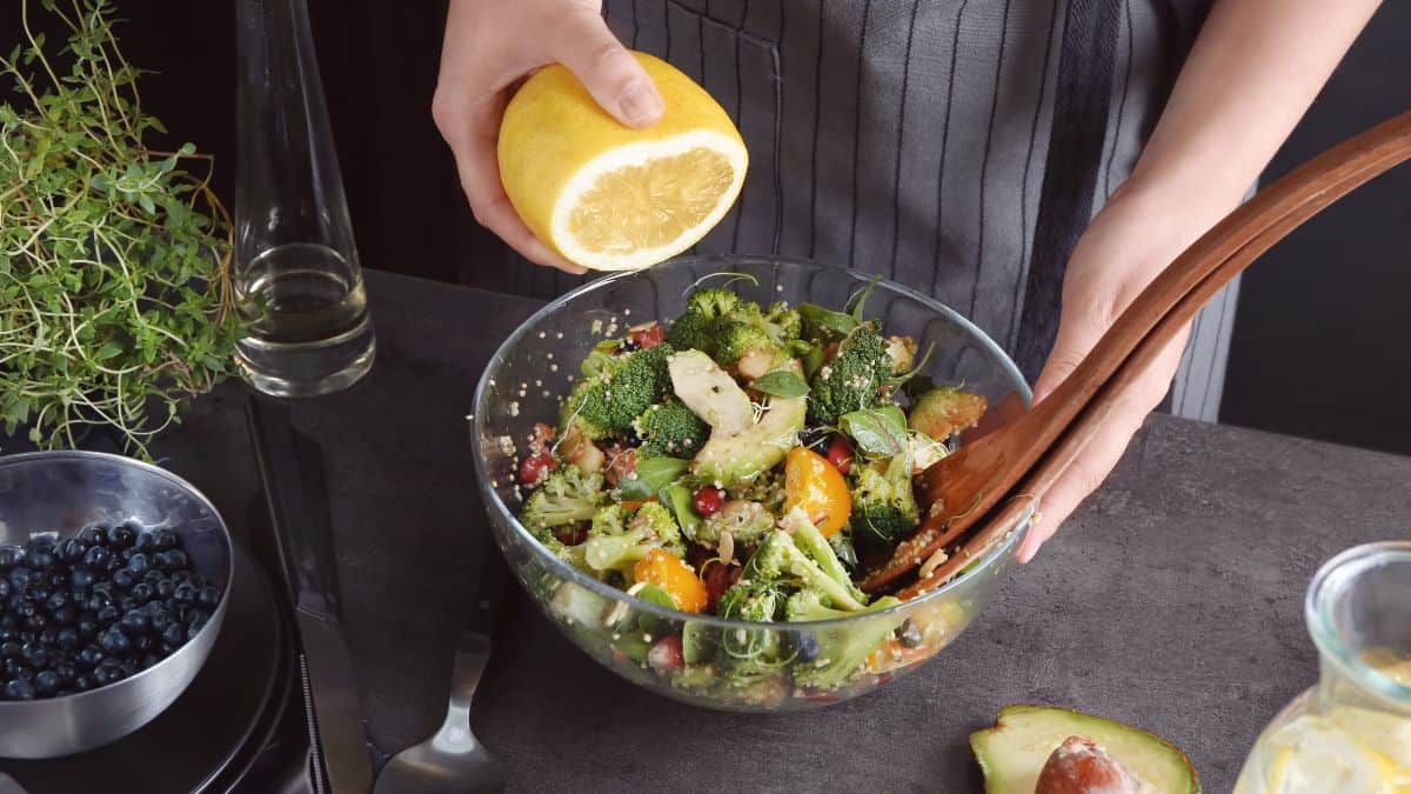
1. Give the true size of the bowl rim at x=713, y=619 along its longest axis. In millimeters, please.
218 millimeters
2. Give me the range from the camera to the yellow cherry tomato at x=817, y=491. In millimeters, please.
826 millimeters
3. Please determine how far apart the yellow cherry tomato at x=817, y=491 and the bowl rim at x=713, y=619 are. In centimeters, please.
9.7 centimeters
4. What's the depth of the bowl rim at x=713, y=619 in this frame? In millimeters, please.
750 millimeters
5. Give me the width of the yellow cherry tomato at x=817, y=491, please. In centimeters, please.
2.7 centimeters
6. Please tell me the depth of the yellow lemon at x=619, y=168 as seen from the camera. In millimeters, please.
830 millimeters
